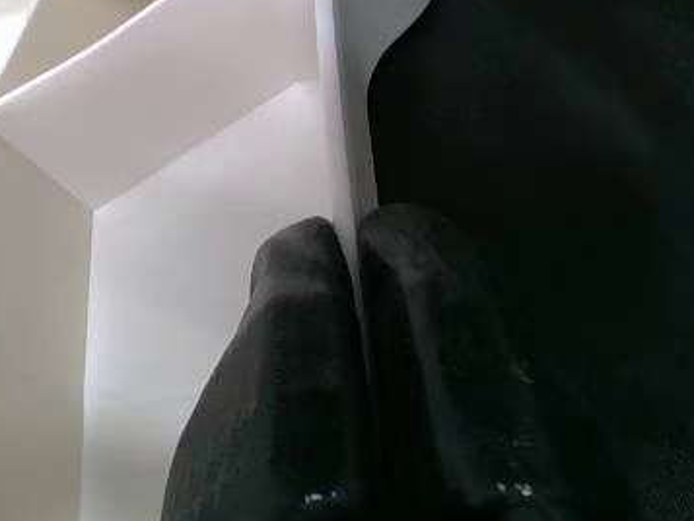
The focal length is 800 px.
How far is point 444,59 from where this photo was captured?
0.162 metres

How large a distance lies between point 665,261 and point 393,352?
0.273 feet

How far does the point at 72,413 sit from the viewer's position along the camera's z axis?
0.138 meters

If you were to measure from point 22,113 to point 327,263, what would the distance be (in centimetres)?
8.6

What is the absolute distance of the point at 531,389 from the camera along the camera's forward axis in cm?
6.2

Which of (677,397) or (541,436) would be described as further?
(677,397)

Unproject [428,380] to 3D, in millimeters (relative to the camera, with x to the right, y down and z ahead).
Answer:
(6, 9, 64)

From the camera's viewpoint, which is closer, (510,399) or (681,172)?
(510,399)

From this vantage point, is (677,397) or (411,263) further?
(677,397)

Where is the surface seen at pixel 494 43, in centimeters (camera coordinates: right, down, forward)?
(3.0, -4.5, 16.2)

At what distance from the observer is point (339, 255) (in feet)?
0.271

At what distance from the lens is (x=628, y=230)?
14.0 centimetres

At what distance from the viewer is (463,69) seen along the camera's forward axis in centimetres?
16.1

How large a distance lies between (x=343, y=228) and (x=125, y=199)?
80mm

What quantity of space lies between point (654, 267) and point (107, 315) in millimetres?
97

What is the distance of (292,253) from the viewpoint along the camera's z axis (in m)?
0.079

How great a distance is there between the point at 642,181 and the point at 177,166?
8.6 cm

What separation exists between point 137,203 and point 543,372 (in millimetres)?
109

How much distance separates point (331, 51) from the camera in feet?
0.338

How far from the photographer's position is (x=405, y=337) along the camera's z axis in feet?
0.225

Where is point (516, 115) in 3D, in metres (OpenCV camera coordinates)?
(0.033, -0.028, 0.154)
